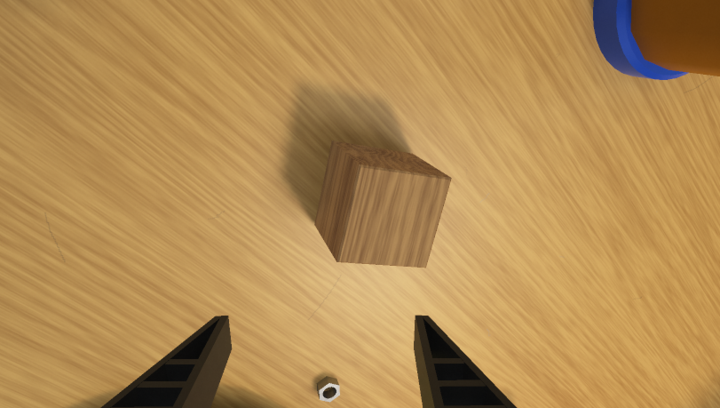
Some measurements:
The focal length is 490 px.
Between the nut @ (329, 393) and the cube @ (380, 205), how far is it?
14.8 centimetres.

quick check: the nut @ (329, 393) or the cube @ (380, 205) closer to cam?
The cube.

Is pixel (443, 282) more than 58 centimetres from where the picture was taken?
No.

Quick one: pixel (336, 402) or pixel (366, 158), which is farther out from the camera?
Pixel (336, 402).

